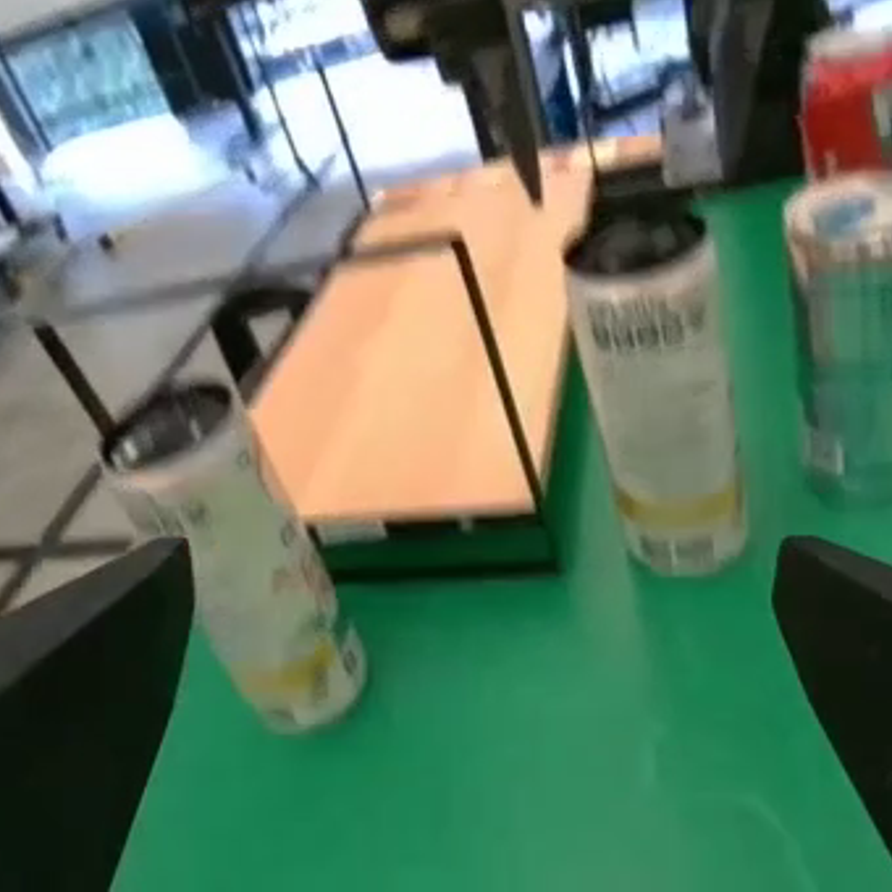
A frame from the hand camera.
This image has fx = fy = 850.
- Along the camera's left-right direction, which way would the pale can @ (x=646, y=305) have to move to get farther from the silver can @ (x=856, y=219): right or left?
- left
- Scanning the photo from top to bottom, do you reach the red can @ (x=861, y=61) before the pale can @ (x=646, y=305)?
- yes
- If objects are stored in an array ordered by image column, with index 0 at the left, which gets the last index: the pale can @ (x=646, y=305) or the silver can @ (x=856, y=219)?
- the silver can
